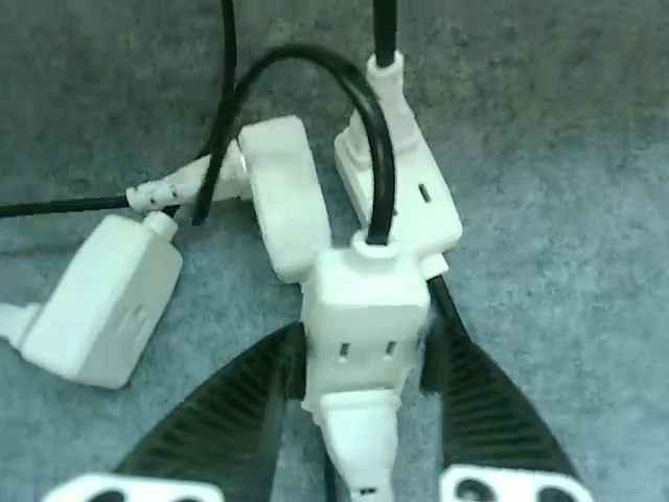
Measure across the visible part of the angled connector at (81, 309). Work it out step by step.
True size ≈ 5.0 cm
Endpoints: (50, 372), (127, 217)
Size in pixels = sqrt((127 - 50)^2 + (372 - 217)^2) = 173 px
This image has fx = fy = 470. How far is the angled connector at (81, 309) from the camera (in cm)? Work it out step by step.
Depth = focal length * true size / size in pixels = 470 * 5.0 / 173 = 13.6 cm
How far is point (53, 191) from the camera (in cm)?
18.2
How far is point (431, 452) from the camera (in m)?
0.155
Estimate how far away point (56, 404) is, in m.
0.161
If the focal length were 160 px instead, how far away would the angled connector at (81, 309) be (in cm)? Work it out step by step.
Depth = focal length * true size / size in pixels = 160 * 5.0 / 173 = 4.6 cm
